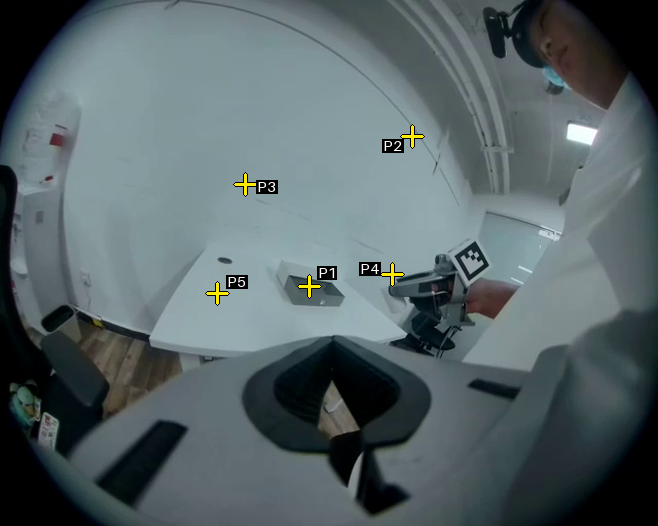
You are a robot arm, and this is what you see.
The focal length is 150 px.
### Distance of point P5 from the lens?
Looks like 39.2 cm.

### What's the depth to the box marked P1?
68.3 cm from the camera.

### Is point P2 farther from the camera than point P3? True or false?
True.

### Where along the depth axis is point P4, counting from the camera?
Around 132.6 cm.

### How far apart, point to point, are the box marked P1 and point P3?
My estimate is 55.4 cm.

